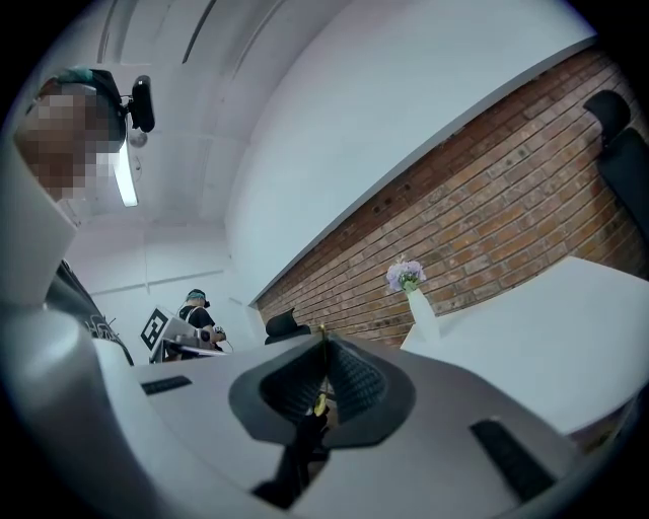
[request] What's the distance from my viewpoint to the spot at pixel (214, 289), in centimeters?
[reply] 223.7 cm
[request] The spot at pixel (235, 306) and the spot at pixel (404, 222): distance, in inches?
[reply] 107.0 in
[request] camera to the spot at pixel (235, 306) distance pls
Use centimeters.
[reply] 234.3 cm
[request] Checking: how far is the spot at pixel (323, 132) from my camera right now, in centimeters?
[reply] 78.4 cm
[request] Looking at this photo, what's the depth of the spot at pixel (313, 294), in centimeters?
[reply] 127.9 cm
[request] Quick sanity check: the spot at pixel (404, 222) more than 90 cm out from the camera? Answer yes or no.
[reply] No
